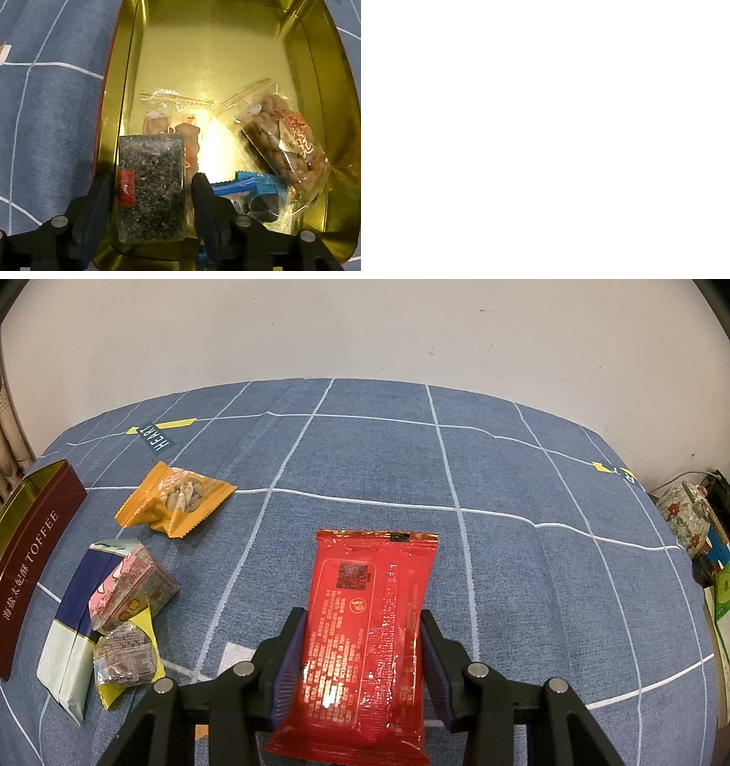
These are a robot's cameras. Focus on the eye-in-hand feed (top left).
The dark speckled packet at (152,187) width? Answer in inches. 1.4 inches.
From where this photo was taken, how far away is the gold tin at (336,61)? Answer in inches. 5.3 inches.
